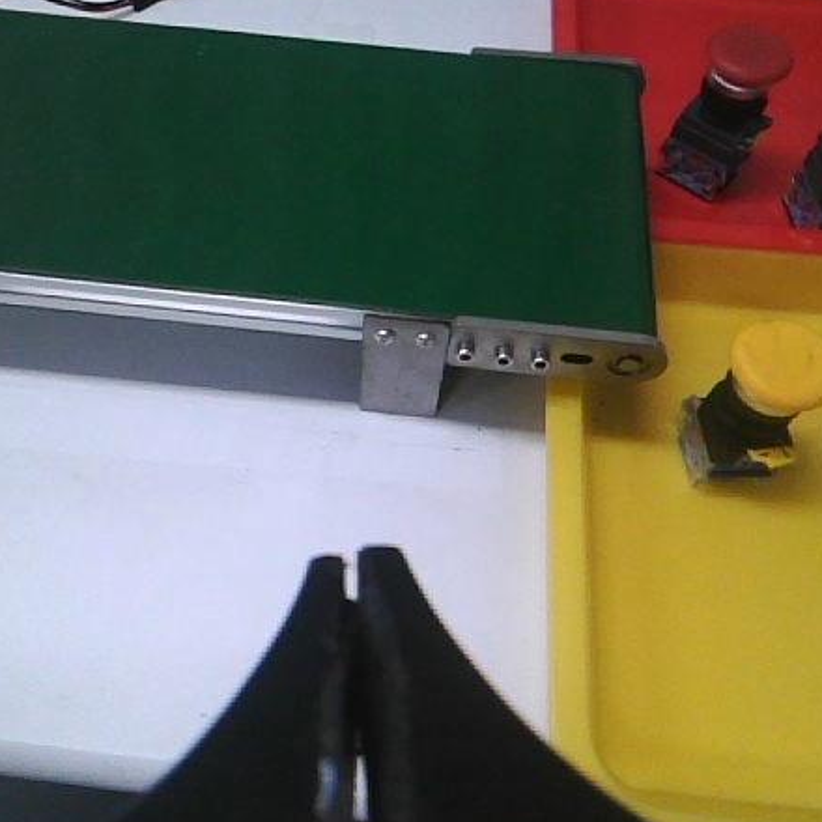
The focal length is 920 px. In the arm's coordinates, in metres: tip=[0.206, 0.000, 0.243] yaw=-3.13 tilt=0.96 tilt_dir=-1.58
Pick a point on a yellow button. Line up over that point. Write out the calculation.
Yellow button: pixel (783, 365)
Going straight down, the gripper lands: below the image
Offset right in the image ≈ 0.151 m
Offset up in the image ≈ 0.143 m
Image right, in the arm's axes = (cos(yaw), sin(yaw)) = (cos(-3.13), sin(-3.13)) = (-1.000, -0.012)
Image up, in the arm's axes = (-sin(yaw), cos(yaw)) = (0.012, -1.000)
Move = offset right × image right + offset up × image up = 0.151 × (-1.000, -0.012) + 0.143 × (0.012, -1.000) = (-0.149, -0.145) m
Goal = tip + move = (0.206, 0.000) + (-0.149, -0.145) = (0.057, -0.145) m
Length of the move = √((-0.149)² + (-0.145)²) = 0.208 m
Lined up before the move (within 0.02 m)? 0.208 ≥ 0.02, so no
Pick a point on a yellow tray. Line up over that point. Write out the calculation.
Yellow tray: pixel (753, 628)
Going straight down, the gripper lands: below the image
Offset right in the image ≈ 0.151 m
Offset up in the image ≈ 0.076 m
Image right, in the arm's axes = (cos(yaw), sin(yaw)) = (cos(-3.13), sin(-3.13)) = (-1.000, -0.012)
Image up, in the arm's axes = (-sin(yaw), cos(yaw)) = (0.012, -1.000)
Move = offset right × image right + offset up × image up = 0.151 × (-1.000, -0.012) + 0.076 × (0.012, -1.000) = (-0.150, -0.078) m
Goal = tip + move = (0.206, 0.000) + (-0.150, -0.078) = (0.056, -0.078) m
Length of the move = √((-0.150)² + (-0.078)²) = 0.169 m
Lined up before the move (within 0.02 m)? 0.169 ≥ 0.02, so no
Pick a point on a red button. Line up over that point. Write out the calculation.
Red button: pixel (750, 56)
Going straight down, the gripper lands: below the image
Offset right in the image ≈ 0.179 m
Offset up in the image ≈ 0.306 m
Image right, in the arm's axes = (cos(yaw), sin(yaw)) = (cos(-3.13), sin(-3.13)) = (-1.000, -0.012)
Image up, in the arm's axes = (-sin(yaw), cos(yaw)) = (0.012, -1.000)
Move = offset right × image right + offset up × image up = 0.179 × (-1.000, -0.012) + 0.306 × (0.012, -1.000) = (-0.175, -0.308) m
Goal = tip + move = (0.206, 0.000) + (-0.175, -0.308) = (0.031, -0.308) m
Length of the move = √((-0.175)² + (-0.308)²) = 0.354 m
Lined up before the move (within 0.02 m)? 0.354 ≥ 0.02, so no
